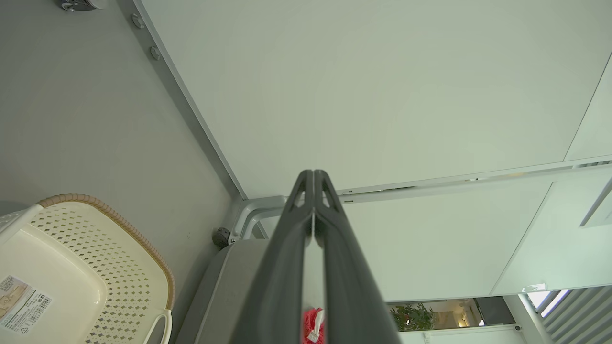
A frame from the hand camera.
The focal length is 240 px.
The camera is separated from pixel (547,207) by 85.7 centimetres.
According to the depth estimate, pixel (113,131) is 49.7 centimetres from the camera.
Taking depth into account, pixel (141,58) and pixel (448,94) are 81.6 centimetres apart.
